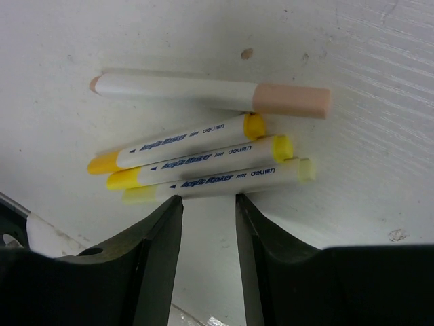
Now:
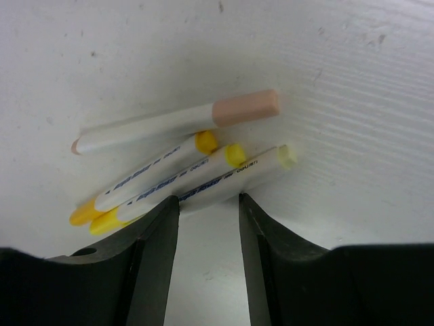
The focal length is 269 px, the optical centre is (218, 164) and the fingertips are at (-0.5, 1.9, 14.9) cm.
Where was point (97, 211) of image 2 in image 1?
[118, 167]
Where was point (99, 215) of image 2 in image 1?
[119, 170]
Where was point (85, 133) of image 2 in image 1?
[108, 72]
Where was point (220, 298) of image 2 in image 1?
[234, 268]
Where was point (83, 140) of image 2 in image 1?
[105, 79]
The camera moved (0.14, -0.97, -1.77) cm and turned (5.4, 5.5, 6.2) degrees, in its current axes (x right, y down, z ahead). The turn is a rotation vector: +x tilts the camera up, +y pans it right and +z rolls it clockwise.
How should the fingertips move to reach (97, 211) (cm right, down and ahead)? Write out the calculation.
In image 1: (118, 167)
Lens distortion: small
Corrected for the turn = (118, 167) rotated by (-5.4, -5.5, -6.2) degrees = (89, 206)
Parallax in x = 89 - 97 = -8 px, too small to triangulate
Estimated depth: about 17.1 cm
Right of the camera = (x - centre x) * depth / focal length = (97 - 218) * 17.1 / 269 = -7.7 cm
Down from the camera = (y - centre y) * depth / focal length = (211 - 164) * 17.1 / 269 = 3.0 cm
From the fingertips = (right, down, depth) - fingertips = (-7.7, 3.0, 17.1) - (-0.5, 1.9, 14.9) = (-7.2, 1.1, 2.2) cm
Would closing now pinch that exact spot? no
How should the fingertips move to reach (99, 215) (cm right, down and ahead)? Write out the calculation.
In image 1: (119, 170)
Lens distortion: small
Corrected for the turn = (119, 170) rotated by (-5.4, -5.5, -6.2) degrees = (90, 209)
Parallax in x = 90 - 99 = -9 px, too small to triangulate
Estimated depth: about 17.3 cm
Right of the camera = (x - centre x) * depth / focal length = (99 - 218) * 17.3 / 269 = -7.7 cm
Down from the camera = (y - centre y) * depth / focal length = (215 - 164) * 17.3 / 269 = 3.3 cm
From the fingertips = (right, down, depth) - fingertips = (-7.7, 3.3, 17.3) - (-0.5, 1.9, 14.9) = (-7.2, 1.4, 2.4) cm
Would closing now pinch that exact spot? no
